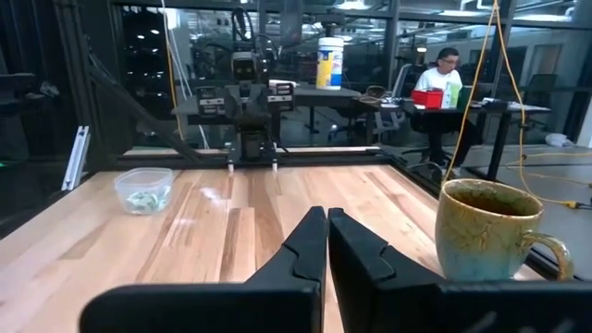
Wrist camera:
Q1. How far left/right must the TCP travel to sit in line with the cup? Use a full sentence.
A1. To line the gripper up with the cup, it needs to move 17.3 centimeters right.

Q2. For this image, determine the depth of the cup. Use a full sentence.
A2. The distance between the lens and the cup is 32.0 centimeters.

Q3. Identify whether the end effector should move up or down in the wrist image to point at the cup. Use a full sentence.
A3. In the camera picture, the jaws need to travel toward the cup by going down.

